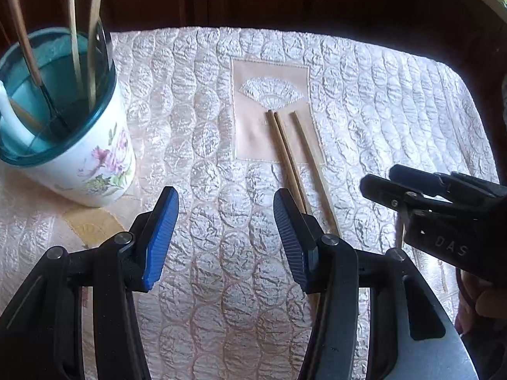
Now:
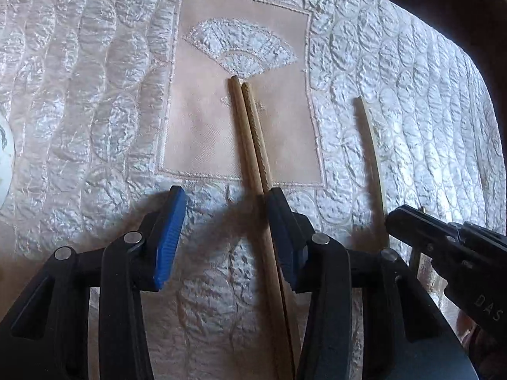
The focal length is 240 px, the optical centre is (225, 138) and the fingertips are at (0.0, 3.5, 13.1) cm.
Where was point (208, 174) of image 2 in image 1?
[261, 160]
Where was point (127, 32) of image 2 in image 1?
[203, 88]
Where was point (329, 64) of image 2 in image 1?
[323, 96]
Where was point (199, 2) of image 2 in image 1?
[243, 68]
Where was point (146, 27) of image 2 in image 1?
[215, 84]
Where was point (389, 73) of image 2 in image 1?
[367, 95]
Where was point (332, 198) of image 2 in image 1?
[332, 170]
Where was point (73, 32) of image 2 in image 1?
[167, 86]
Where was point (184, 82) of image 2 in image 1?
[242, 115]
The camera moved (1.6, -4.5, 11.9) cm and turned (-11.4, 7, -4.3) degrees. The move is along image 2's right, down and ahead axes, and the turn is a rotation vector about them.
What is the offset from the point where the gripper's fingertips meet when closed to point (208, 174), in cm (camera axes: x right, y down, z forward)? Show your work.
Same point in image 1: (261, 160)
Lens distortion: small
Without the rotation = (261, 160) rotated by (11.4, -7, 4.3) degrees = (231, 114)
Shift in y = 114 − 174 = -60 px
Pixels from centre = 114 − 138 = -24 px
Depth = (focal length × move down − pixels from centre × move ahead) ÷ shift = (240 × (-4.5) − (-24) × 11.9) ÷ (-60) = (-1080 − (-285.6)) ÷ (-60) = -794.4 ÷ (-60) = 13.2 cm
Right of the camera = (x − centre x) × depth ÷ focal length = (208 − 225) × 13.2 ÷ 240 = -0.9 cm
Down from the camera = (y − centre y) × depth ÷ focal length = (174 − 138) × 13.2 ÷ 240 = 2.0 cm
Offset = (right, down, depth) − fingertips = (-0.9, 2.0, 13.2) − (0.0, 3.5, 13.1) = (-0.9, -1.5, 0.1) cm
If I closed now, would that point be between the fingertips? maybe
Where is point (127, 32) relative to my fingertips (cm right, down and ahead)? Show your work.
Same point in image 1: (203, 88)
Lens distortion: too large to triangulate
Estimated depth ≈ 14.8 cm
Right of the camera ≈ -7.0 cm
Down from the camera ≈ -7.5 cm
Offset = (right, down, depth) − fingertips = (-7.0, -7.5, 14.8) − (0.0, 3.5, 13.1) = (-7.0, -11.0, 1.7) cm
If I closed now, would that point be between the fingertips? no
